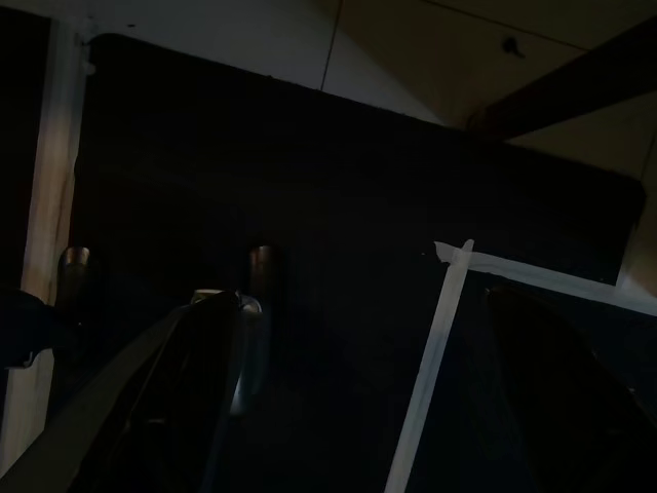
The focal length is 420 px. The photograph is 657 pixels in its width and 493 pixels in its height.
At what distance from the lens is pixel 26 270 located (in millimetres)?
648

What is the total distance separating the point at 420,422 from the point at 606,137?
59.3 centimetres

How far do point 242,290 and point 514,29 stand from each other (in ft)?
2.049

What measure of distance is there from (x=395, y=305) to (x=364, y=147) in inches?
10.67

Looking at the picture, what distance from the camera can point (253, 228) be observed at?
2.214 feet

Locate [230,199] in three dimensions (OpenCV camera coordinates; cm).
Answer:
(-16.0, -6.8, 66.7)

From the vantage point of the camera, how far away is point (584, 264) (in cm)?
72.8

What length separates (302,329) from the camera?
70.0 centimetres

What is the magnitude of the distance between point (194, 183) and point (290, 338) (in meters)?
0.299

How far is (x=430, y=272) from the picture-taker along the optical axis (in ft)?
2.325

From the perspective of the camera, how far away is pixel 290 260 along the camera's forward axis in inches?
27.00

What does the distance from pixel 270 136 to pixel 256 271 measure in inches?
8.69

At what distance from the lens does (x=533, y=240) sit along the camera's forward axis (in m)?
0.716

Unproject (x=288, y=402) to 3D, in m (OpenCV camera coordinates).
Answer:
(-0.071, 0.275, 0.712)

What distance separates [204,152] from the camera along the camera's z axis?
0.657m

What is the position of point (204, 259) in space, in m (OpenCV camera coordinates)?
(-0.203, 0.028, 0.673)

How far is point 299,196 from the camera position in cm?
67.7

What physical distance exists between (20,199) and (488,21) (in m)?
0.801
